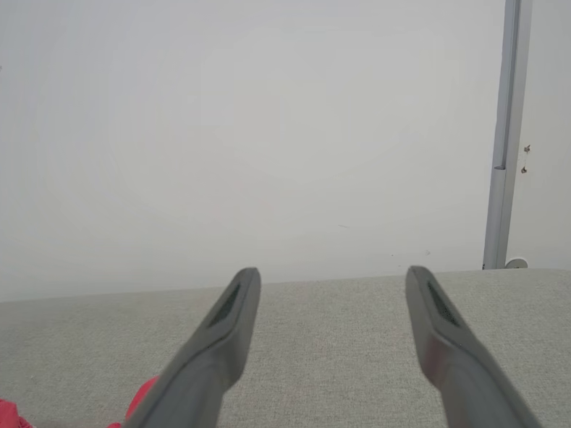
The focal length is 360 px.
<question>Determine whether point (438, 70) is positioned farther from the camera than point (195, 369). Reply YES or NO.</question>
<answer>YES.</answer>
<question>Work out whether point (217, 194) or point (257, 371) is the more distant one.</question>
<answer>Point (217, 194).</answer>
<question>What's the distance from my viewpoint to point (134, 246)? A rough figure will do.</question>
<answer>0.70 metres.</answer>
